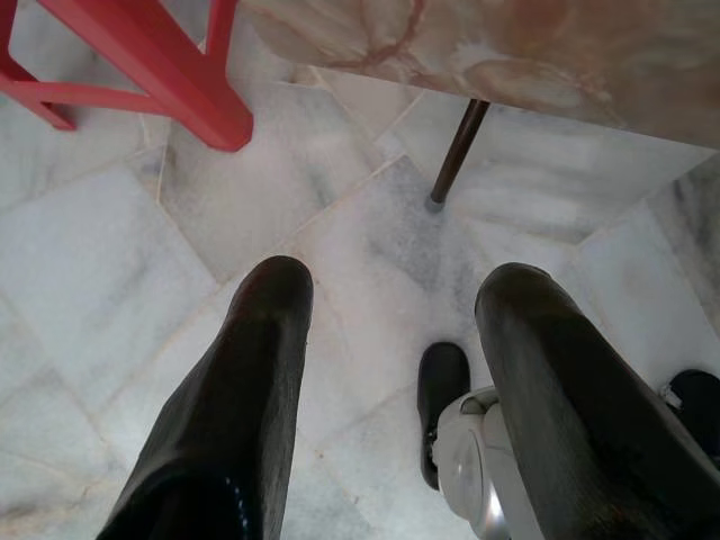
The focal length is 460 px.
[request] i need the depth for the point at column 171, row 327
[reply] 68.8 centimeters
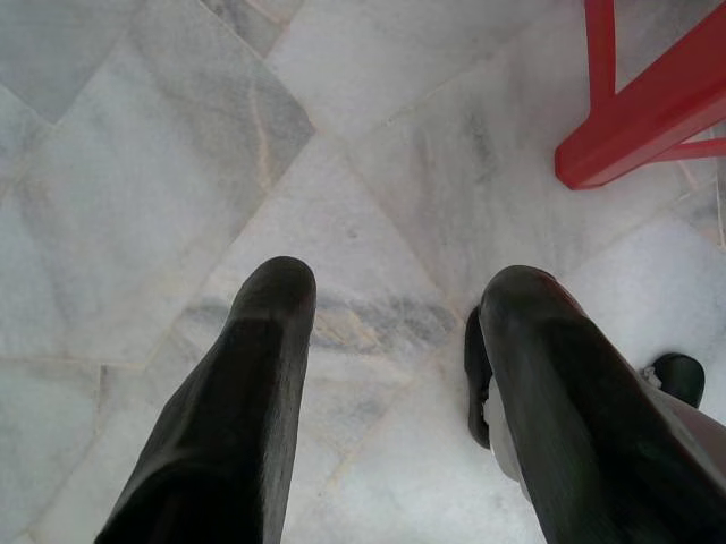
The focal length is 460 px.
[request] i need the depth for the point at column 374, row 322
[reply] 65.6 centimeters
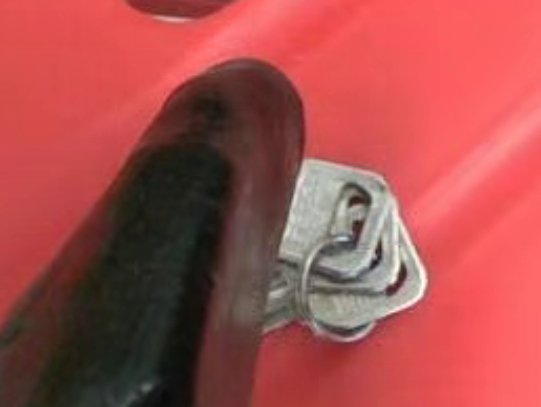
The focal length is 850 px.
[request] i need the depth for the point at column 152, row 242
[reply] 6.3 centimeters
